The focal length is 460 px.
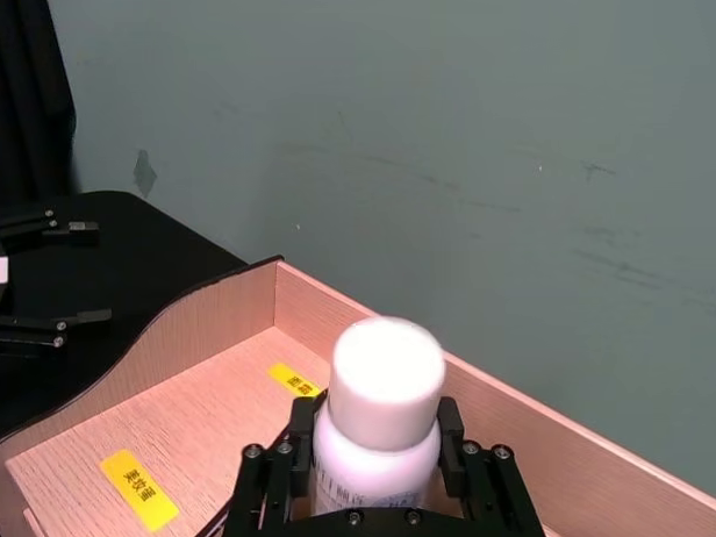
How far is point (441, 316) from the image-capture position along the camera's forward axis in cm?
42.7

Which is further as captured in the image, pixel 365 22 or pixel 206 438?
pixel 365 22

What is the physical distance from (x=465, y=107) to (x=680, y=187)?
0.504 ft

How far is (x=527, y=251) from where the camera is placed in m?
0.35

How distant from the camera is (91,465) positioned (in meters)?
0.22

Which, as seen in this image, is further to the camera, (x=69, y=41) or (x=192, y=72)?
(x=69, y=41)

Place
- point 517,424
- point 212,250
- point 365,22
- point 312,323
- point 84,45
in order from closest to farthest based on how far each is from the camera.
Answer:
1. point 517,424
2. point 312,323
3. point 365,22
4. point 212,250
5. point 84,45

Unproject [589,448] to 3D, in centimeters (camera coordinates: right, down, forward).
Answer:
(10.4, 8.1, 20.5)

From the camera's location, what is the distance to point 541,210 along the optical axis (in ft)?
1.11

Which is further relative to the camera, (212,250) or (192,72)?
(212,250)

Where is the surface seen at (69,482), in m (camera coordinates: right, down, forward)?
(-0.136, 0.101, 0.211)

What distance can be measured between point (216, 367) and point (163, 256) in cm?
33.5

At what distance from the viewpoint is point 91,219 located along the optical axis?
64.4 cm

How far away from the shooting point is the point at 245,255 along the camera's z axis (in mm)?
598

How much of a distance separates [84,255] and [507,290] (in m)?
0.49

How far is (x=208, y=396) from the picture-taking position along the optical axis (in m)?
0.27

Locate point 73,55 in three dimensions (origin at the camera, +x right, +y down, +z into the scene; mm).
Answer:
(-458, -345, 727)

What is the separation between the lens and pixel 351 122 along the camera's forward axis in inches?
16.63

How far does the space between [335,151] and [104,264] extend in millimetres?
317

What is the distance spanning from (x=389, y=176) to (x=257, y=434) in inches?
10.01

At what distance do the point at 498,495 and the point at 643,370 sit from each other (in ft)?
0.85

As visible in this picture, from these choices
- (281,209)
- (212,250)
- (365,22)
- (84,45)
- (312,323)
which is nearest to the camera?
(312,323)

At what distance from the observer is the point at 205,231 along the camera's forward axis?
642 millimetres
